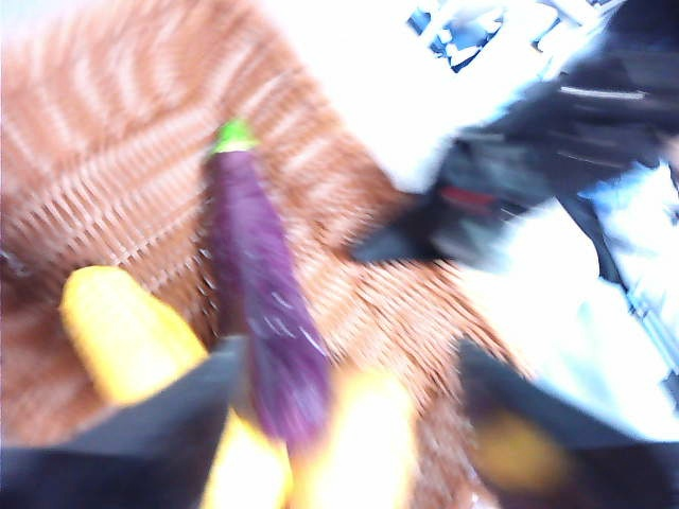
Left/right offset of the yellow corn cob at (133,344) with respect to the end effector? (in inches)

left: 4 in

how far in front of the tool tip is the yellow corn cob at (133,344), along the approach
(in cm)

8 cm

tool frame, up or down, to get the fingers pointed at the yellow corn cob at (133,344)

down

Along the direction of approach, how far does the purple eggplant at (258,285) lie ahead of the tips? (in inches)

4 in

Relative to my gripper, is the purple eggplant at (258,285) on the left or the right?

left

